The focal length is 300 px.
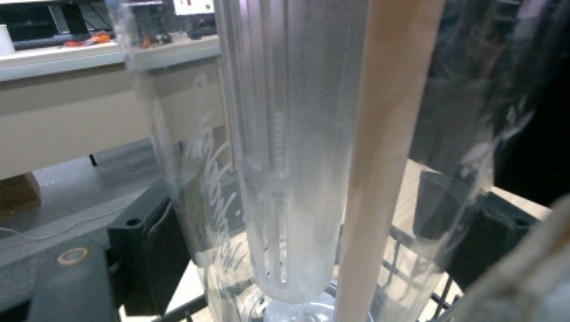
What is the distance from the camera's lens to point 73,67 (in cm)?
117.2

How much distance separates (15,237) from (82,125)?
59.5 centimetres

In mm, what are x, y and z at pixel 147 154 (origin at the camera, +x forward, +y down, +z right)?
(1976, -46, -917)

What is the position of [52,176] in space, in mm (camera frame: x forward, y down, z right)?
(1760, 90, -1386)

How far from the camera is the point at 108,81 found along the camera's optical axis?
1.288 meters

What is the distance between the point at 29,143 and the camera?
1.221 m

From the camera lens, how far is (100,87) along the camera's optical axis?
1278 millimetres

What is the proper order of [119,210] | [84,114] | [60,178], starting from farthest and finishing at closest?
[60,178] → [119,210] → [84,114]

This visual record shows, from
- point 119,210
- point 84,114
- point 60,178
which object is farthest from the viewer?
point 60,178

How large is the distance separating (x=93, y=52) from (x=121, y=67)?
4.55 inches

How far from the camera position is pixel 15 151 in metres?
1.209

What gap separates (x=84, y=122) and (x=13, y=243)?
61.6 cm

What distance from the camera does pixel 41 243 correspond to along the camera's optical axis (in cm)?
129.1

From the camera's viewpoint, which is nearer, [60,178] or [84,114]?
[84,114]

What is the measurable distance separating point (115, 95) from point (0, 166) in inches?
20.68

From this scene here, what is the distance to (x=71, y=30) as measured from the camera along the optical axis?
4.734ft

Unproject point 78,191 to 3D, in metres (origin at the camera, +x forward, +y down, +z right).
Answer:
(1.615, 0.165, -1.128)

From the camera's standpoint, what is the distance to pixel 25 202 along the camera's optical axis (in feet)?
4.895

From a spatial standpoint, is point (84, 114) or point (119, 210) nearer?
point (84, 114)

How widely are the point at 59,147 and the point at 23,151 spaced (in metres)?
0.120

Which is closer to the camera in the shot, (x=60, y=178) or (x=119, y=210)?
(x=119, y=210)

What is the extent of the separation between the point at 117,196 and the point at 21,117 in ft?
1.829

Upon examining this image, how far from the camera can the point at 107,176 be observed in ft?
5.723
